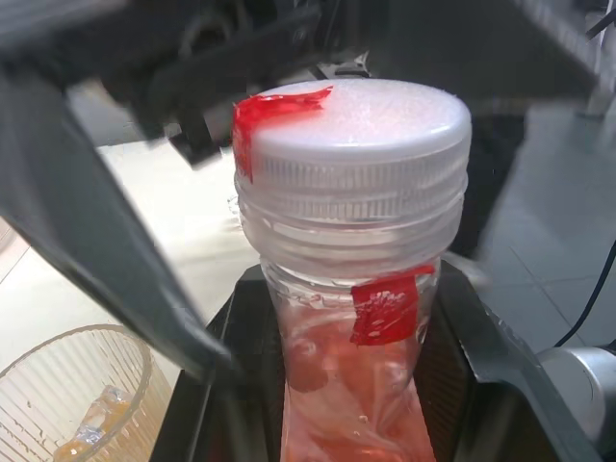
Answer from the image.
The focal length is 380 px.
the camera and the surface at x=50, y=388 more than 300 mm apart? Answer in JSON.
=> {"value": false}
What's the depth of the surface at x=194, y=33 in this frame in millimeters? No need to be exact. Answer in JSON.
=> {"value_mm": 81}
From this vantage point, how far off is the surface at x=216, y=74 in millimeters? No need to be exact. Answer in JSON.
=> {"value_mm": 90}
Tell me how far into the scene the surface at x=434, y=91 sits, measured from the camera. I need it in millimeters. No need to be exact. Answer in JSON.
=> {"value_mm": 63}
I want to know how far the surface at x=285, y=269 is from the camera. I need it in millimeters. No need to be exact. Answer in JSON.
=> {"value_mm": 59}
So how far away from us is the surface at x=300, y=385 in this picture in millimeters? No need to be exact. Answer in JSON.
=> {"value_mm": 70}
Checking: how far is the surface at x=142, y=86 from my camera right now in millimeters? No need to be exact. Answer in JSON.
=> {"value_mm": 84}
